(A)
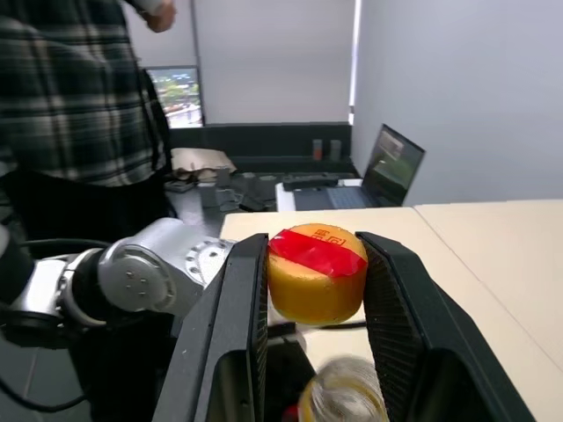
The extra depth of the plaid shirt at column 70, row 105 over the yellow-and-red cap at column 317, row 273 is 19.5 inches.
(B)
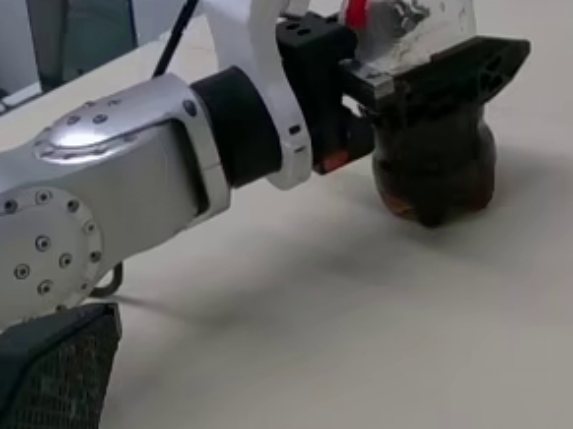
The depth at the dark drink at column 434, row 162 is 13.4 inches.
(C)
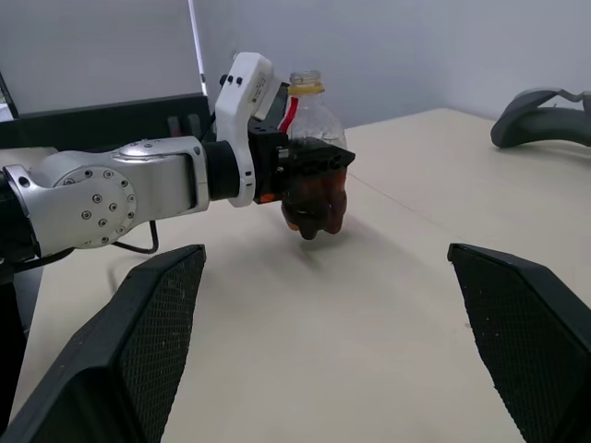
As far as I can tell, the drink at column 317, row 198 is 13.2 inches from the camera.
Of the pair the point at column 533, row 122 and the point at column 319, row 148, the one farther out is the point at column 533, row 122.
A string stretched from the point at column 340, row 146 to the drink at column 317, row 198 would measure 2.0 inches.
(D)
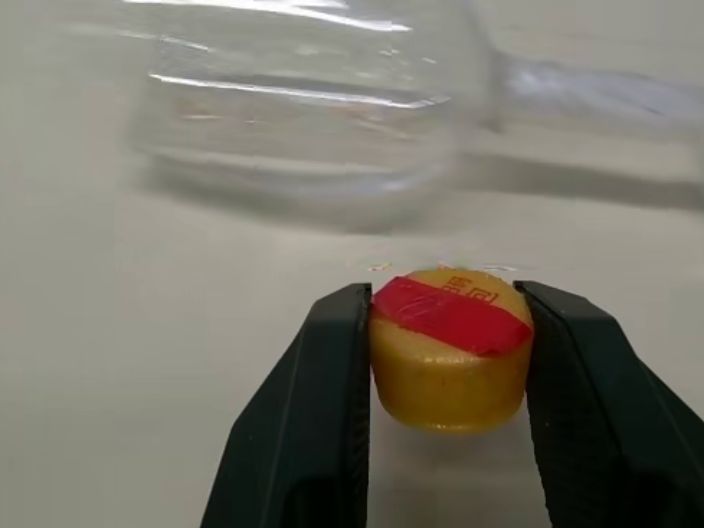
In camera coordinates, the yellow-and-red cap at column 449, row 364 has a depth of 3.1 inches.
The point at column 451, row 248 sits 5.8 inches from the camera.
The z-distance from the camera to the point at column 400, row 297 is 3.6 inches.
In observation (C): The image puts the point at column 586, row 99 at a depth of 19.3 inches.
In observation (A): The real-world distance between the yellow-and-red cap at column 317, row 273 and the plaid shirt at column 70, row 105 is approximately 25.1 inches.
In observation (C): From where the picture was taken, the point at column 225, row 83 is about 11.2 inches away.
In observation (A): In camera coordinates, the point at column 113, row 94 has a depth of 24.9 inches.
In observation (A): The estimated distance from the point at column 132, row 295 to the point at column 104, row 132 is 19.7 inches.
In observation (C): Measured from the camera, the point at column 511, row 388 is 2.9 inches away.
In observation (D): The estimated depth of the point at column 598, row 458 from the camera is 2.5 inches.
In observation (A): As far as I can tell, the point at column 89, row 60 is 22.8 inches from the camera.
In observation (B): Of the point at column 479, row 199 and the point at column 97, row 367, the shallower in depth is the point at column 97, row 367.
